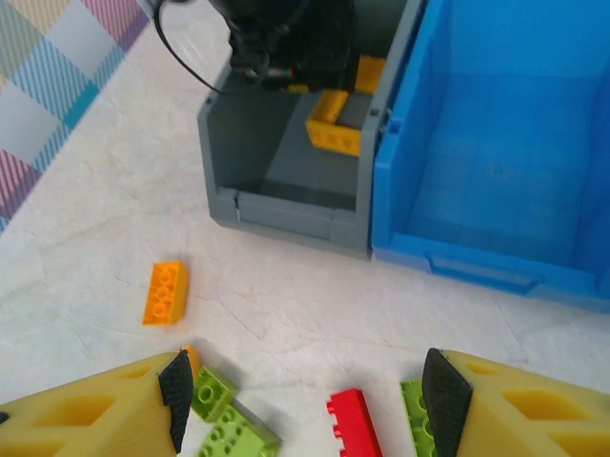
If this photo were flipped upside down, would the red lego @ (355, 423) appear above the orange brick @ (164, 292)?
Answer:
yes
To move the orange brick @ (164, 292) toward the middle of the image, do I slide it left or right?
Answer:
right
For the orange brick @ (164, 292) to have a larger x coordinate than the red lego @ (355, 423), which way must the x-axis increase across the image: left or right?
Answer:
left
